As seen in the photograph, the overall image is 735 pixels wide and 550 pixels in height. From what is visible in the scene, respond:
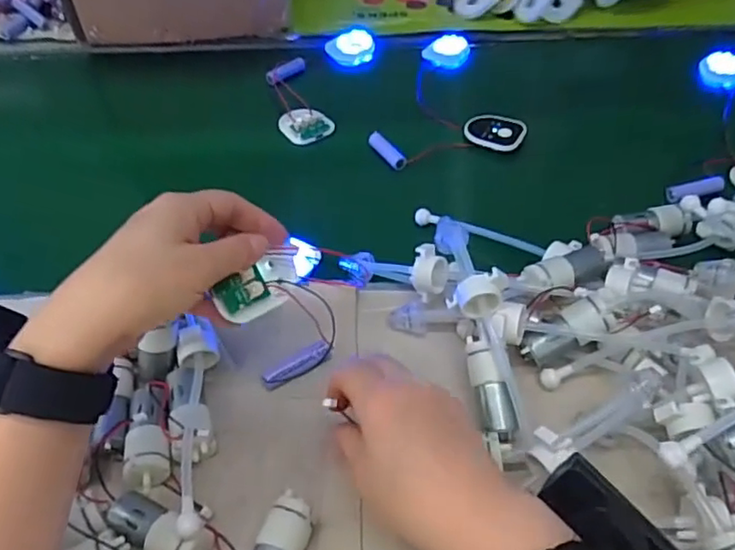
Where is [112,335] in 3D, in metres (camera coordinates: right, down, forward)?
(-0.114, 0.027, 0.271)

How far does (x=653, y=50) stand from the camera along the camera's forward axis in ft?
2.77

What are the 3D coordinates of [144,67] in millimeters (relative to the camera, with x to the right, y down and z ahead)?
(-295, -275, 806)

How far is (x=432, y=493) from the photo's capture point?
0.29 metres

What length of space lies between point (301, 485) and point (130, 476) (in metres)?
0.10

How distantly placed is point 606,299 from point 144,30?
0.63 metres

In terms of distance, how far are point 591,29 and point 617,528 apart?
2.185 ft

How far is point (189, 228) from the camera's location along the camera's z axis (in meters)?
0.31

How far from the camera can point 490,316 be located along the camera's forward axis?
1.280ft

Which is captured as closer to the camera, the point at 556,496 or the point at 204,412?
the point at 556,496

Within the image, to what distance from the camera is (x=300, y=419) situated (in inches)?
16.01

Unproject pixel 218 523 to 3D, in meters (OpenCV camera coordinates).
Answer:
(-0.088, 0.147, 0.360)

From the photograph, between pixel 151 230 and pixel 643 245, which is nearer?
pixel 151 230

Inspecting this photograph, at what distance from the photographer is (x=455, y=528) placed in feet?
0.91

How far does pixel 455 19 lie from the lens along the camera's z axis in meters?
0.78

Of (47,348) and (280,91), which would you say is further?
(280,91)

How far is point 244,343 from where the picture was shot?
0.44 meters

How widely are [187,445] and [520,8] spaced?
2.214 ft

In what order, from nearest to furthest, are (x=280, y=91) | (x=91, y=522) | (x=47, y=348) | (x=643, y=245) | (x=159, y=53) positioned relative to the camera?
(x=47, y=348) → (x=91, y=522) → (x=643, y=245) → (x=280, y=91) → (x=159, y=53)

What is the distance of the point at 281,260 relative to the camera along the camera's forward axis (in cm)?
37.7

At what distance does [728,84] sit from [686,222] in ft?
0.98

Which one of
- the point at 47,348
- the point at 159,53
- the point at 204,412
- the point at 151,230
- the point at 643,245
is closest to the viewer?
the point at 47,348

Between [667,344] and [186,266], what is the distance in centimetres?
32.0
